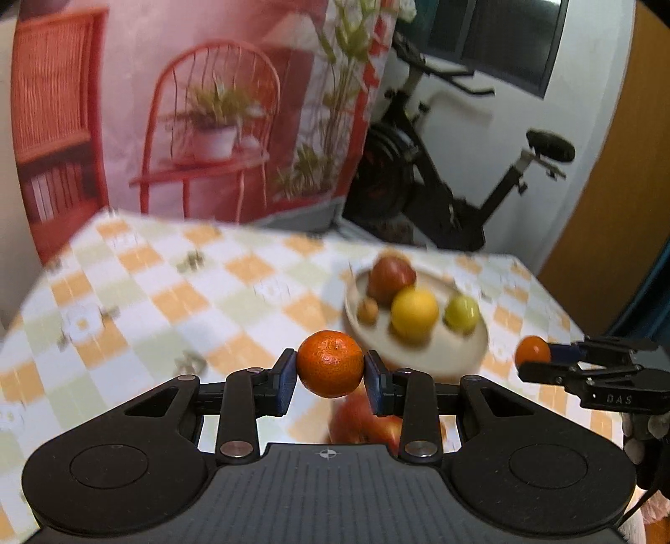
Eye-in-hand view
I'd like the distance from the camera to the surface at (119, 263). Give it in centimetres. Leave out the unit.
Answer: 36.0
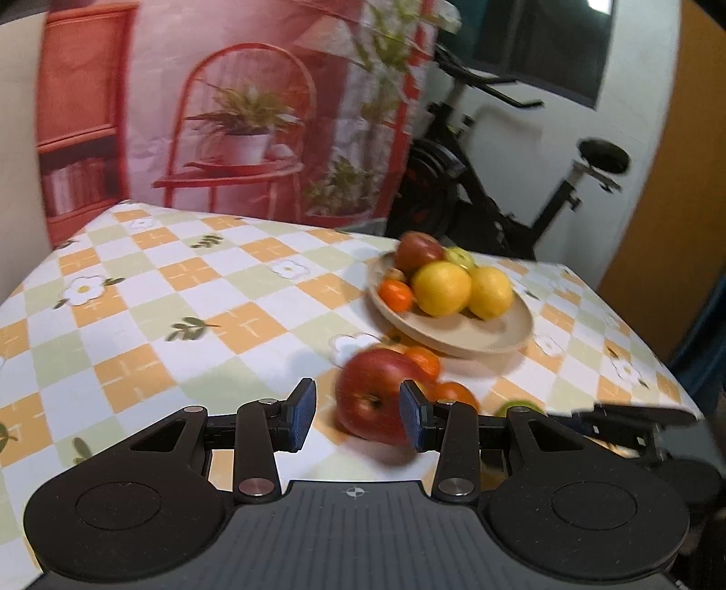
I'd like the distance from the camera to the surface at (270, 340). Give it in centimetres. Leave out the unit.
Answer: 28.6
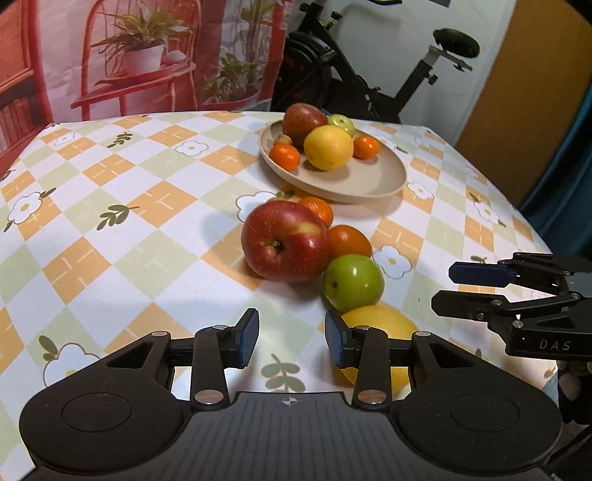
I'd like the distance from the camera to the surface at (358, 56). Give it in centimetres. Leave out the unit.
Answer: 121.3
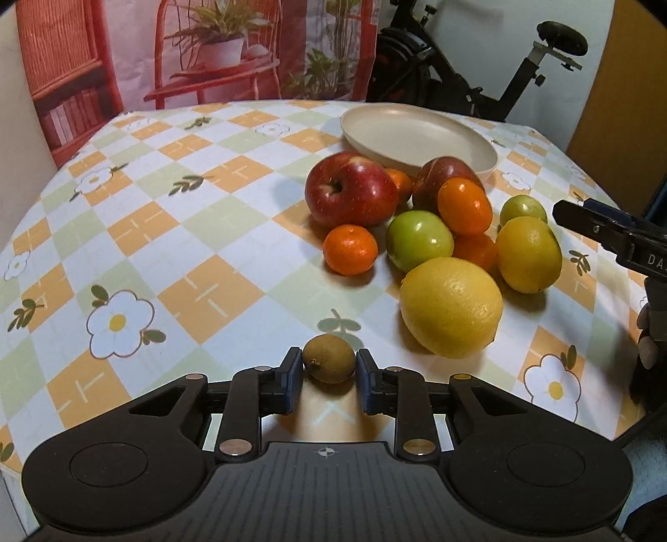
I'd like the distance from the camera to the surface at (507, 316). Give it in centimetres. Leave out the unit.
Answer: 20.3
